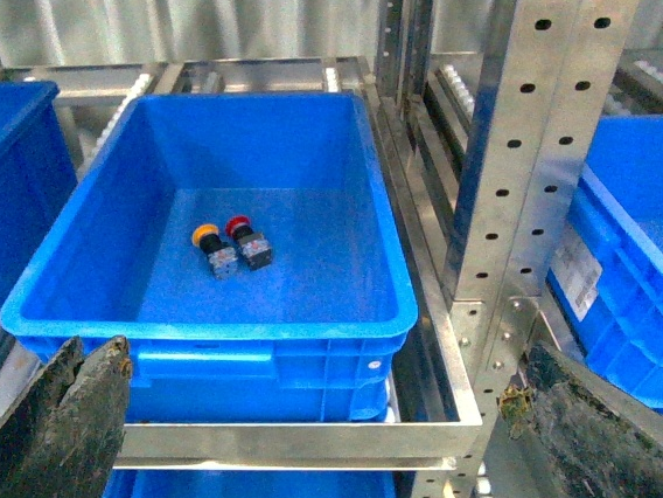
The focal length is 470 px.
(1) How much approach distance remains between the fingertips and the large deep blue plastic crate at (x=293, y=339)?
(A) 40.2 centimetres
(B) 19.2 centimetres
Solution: (B) 19.2 centimetres
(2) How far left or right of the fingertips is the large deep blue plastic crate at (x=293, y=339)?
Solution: Left by 0.6 centimetres.
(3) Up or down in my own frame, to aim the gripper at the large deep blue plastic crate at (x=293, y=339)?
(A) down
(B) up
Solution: (A) down
